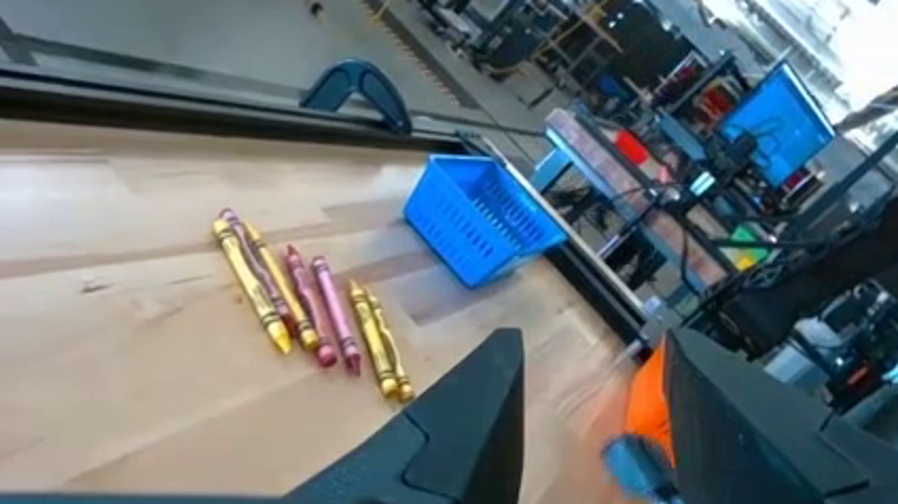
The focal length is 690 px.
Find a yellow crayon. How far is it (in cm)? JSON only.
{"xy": [270, 320], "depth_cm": 35.3}
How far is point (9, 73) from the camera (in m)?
0.330
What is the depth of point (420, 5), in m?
4.754
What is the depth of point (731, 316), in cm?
71.1
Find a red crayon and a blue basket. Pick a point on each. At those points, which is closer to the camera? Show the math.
Red crayon: pixel (303, 282), depth ≈ 39.7 cm
Blue basket: pixel (486, 227), depth ≈ 54.9 cm
Compare the depths: 39.7 < 54.9
Closer: red crayon
